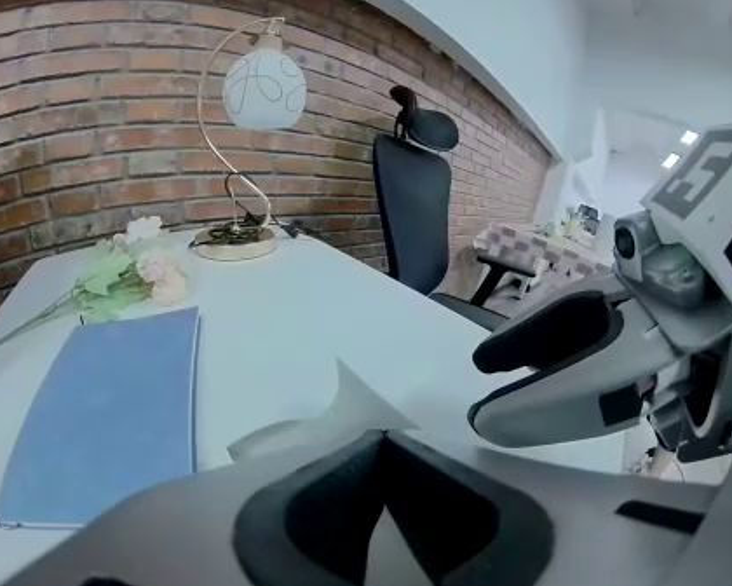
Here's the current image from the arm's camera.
Input: What's nearer the camera in this picture, the point at (239, 320) or the point at (171, 189)?
Output: point at (239, 320)
Input: Tell me the distance from the camera to the point at (525, 143). Answer in cm. Just the number.
Output: 163.9
Input: How far do you reckon the point at (234, 435) is from the point at (171, 189)? Answer in cm. Just the number.
Output: 62.1
Input: From the camera, how far is the point at (577, 177)? Answer in cm. Just the number.
Output: 239.6
Input: Give me the range from the camera to the point at (419, 89). Answer in cm. Just the number.
Output: 86.1
Input: What's the range from the camera to the point at (234, 435)? Answer in cm. Just the number.
Output: 15.7
Input: I'd like the distance from the camera to the point at (393, 189). Answer in cm. Just the number.
Output: 68.9
